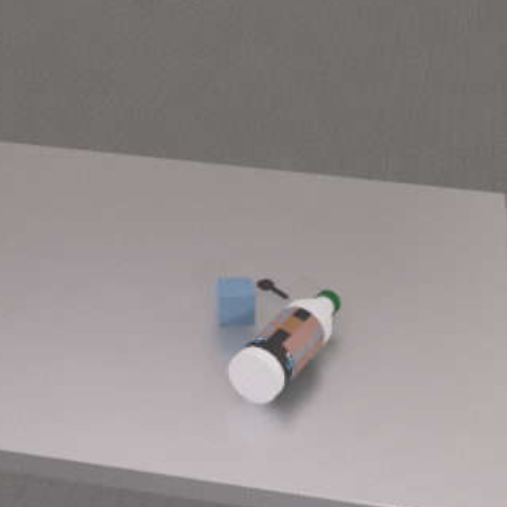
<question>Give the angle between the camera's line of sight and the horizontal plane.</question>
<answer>about 29°</answer>
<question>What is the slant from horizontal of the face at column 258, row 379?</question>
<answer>about 90°</answer>
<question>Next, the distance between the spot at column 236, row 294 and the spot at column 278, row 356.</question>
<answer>about 14.6 cm</answer>
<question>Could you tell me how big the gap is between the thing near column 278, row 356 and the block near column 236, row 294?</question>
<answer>about 4.0 cm</answer>
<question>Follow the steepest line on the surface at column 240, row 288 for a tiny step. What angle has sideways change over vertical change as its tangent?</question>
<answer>about 88°</answer>
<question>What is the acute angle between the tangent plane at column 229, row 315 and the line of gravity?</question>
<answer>about 0°</answer>
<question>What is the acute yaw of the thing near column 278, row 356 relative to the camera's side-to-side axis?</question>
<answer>about 60°</answer>
